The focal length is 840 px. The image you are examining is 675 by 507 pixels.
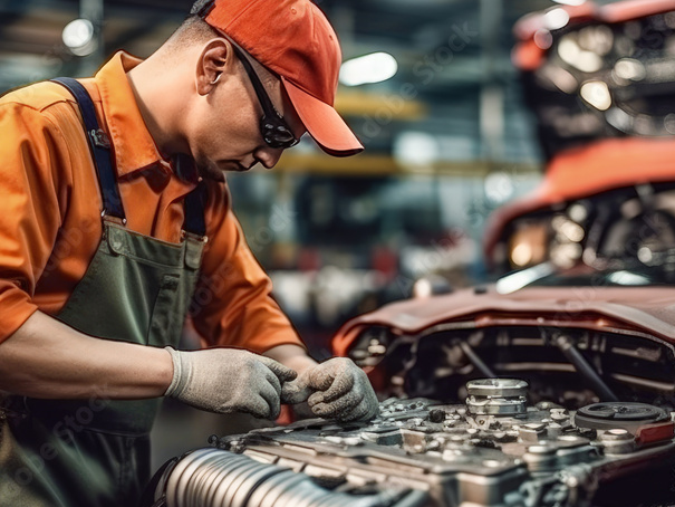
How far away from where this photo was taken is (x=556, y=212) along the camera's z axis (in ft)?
10.9

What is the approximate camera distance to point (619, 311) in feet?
5.96

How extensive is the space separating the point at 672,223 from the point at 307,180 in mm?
8087

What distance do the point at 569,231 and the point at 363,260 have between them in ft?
24.2

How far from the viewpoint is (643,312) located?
1.83 m

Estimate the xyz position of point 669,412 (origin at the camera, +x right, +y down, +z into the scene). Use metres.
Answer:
(0.69, 0.33, 1.73)

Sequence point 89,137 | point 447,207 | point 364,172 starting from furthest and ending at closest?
point 447,207 → point 364,172 → point 89,137

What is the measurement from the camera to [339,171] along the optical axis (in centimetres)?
802

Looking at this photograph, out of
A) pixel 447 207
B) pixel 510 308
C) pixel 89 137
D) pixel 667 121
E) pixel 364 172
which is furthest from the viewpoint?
pixel 447 207

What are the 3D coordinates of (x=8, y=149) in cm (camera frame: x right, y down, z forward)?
(-57, -18, 145)

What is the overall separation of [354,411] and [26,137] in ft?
2.66

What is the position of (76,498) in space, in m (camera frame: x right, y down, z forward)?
(-0.53, 0.50, 1.71)

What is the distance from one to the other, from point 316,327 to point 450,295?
16.3 feet

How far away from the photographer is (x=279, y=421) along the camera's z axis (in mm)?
2654

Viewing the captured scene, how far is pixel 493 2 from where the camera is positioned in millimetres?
8502

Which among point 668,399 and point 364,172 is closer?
point 668,399

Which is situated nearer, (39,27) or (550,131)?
(550,131)

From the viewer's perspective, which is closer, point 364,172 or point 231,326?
point 231,326

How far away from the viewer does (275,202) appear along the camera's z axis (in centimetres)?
1184

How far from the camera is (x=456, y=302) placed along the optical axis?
220 cm

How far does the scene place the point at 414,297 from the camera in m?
2.64

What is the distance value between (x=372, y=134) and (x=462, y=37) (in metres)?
2.53

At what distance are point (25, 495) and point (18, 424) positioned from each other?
140 millimetres
